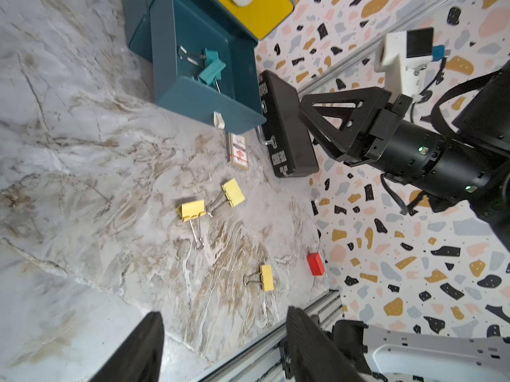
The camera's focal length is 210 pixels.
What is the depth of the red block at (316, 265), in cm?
61.2
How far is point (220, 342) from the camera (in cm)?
36.2
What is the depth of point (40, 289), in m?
0.222
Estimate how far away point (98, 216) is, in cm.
27.7
